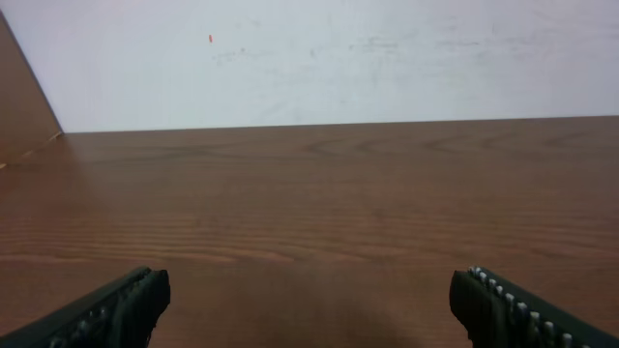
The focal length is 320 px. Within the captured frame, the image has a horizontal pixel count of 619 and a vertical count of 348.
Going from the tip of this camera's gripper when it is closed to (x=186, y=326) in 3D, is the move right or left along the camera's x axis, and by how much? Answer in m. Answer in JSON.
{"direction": "left", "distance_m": 0.104}

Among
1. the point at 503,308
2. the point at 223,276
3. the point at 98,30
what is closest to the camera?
the point at 503,308

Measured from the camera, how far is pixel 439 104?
591mm

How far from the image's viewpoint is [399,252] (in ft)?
1.054

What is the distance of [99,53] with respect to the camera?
567 millimetres

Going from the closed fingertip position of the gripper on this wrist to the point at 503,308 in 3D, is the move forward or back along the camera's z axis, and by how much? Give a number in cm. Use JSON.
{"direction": "back", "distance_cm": 1.9}

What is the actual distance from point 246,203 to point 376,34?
1.181ft

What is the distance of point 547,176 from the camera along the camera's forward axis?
426mm

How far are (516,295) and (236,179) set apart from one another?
417 millimetres

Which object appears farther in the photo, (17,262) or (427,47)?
(427,47)

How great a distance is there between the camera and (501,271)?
29.4 centimetres

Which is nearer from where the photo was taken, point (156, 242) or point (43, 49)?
point (156, 242)

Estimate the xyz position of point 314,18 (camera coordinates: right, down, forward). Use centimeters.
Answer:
(0.5, -26.0, 52.3)

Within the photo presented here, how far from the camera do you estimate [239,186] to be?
0.443 metres

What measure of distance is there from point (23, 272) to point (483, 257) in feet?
1.539

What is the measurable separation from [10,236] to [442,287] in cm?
48.9

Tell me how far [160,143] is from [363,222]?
41.9cm

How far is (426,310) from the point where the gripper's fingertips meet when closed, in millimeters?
210

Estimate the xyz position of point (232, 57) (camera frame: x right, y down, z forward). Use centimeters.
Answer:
(-14.2, -21.0, 56.2)

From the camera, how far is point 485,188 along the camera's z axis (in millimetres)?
409

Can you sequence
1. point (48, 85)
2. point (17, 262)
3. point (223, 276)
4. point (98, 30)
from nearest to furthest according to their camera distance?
point (223, 276), point (17, 262), point (98, 30), point (48, 85)

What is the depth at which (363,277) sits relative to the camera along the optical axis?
0.296 metres

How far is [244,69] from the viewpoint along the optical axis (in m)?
0.571

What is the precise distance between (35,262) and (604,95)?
901 millimetres

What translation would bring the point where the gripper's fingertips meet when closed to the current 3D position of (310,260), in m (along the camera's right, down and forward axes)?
(0.000, 0.053, 0.223)

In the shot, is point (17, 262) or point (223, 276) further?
point (17, 262)

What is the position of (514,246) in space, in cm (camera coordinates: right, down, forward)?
(20.8, 7.4, 32.0)
